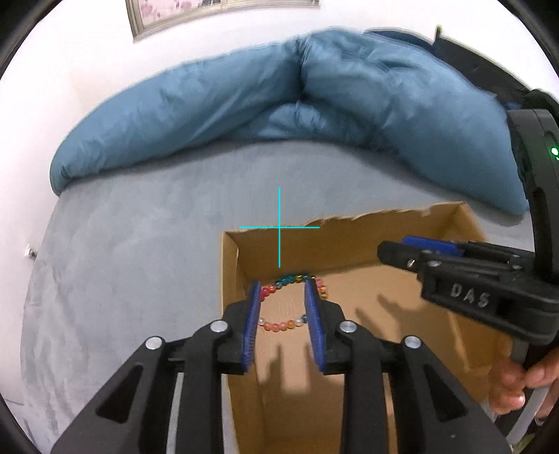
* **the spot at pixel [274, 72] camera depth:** 0.356m
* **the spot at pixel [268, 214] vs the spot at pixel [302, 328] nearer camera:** the spot at pixel [302, 328]
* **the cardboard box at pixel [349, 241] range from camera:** 0.223m
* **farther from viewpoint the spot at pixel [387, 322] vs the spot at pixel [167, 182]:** the spot at pixel [167, 182]
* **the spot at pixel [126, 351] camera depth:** 0.206m
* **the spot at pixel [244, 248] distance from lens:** 0.206m
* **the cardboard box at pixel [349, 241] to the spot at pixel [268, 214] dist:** 0.158m
